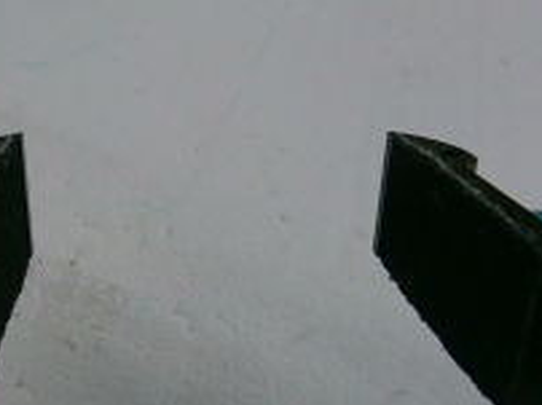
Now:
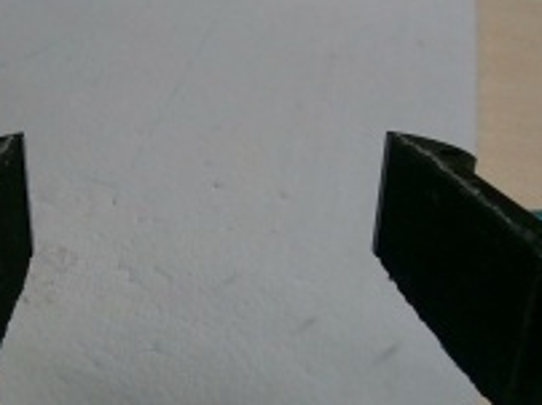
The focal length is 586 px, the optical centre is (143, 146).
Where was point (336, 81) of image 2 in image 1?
[412, 101]
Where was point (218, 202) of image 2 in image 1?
[286, 238]
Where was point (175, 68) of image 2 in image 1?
[232, 77]
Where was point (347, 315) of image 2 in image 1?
[440, 385]
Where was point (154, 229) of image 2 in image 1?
[214, 267]
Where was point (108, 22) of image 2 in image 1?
[157, 21]
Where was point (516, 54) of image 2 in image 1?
out of view
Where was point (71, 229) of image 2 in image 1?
[121, 261]
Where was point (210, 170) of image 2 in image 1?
[275, 199]
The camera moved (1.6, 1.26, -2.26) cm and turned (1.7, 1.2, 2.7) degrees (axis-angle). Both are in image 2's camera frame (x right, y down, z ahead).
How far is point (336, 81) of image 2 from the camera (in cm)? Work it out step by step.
In image 1: (412, 101)
Lens distortion: small
With the camera's turn undone = (412, 101) rotated by (-1.7, -1.2, -2.7) degrees = (395, 107)
Parallax in x = 395 − 336 = 59 px
Pixels from centre = 395 − 143 = 252 px
Depth = (focal length × move right − pixels from centre × move ahead) ÷ parallax = (586 × 1.6 − 252 × (-2.26)) ÷ 59 = (937.6 − (-569.52)) ÷ 59 = 1507.12 ÷ 59 = 25.5 cm
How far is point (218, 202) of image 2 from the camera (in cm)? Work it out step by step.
In image 1: (286, 238)
Lens distortion: small
With the camera's turn undone = (286, 238) rotated by (-1.7, -1.2, -2.7) degrees = (278, 249)
Parallax in x = 278 − 218 = 60 px
Pixels from centre = 278 − 143 = 135 px
Depth = (focal length × move right − pixels from centre × move ahead) ÷ parallax = (586 × 1.6 − 135 × (-2.26)) ÷ 60 = (937.6 − (-305.1)) ÷ 60 = 1242.7 ÷ 60 = 20.7 cm
